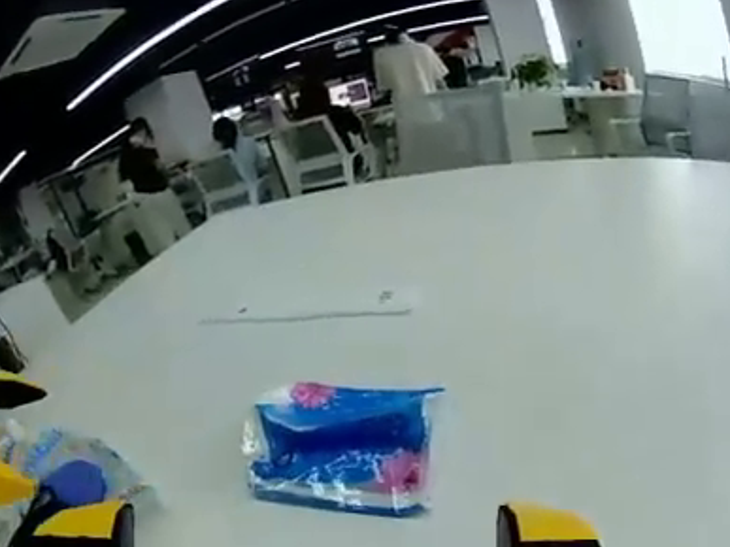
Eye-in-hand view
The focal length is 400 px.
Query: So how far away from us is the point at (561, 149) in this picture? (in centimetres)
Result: Approximately 397.0 cm.
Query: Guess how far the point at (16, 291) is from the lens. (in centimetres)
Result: Somewhere near 153.2 cm.
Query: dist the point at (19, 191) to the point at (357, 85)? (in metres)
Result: I get 4.433 m.
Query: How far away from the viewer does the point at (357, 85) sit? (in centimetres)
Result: Looks like 321.4 cm.
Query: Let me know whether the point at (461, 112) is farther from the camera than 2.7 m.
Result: no
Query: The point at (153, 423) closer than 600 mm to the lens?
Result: yes
